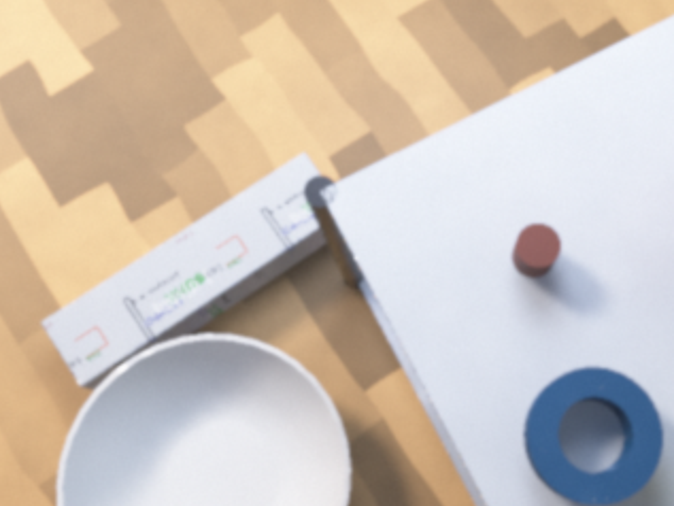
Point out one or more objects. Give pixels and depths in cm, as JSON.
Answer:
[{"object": "cylinder", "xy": [536, 249], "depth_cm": 37.3}, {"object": "bowl", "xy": [203, 483], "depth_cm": 56.8}]

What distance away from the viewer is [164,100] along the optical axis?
2.105ft

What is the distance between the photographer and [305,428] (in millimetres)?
557

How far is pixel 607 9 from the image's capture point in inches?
24.58

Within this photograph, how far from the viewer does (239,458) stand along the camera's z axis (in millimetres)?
569

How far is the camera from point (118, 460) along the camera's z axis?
0.564 metres

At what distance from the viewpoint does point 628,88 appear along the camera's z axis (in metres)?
0.410
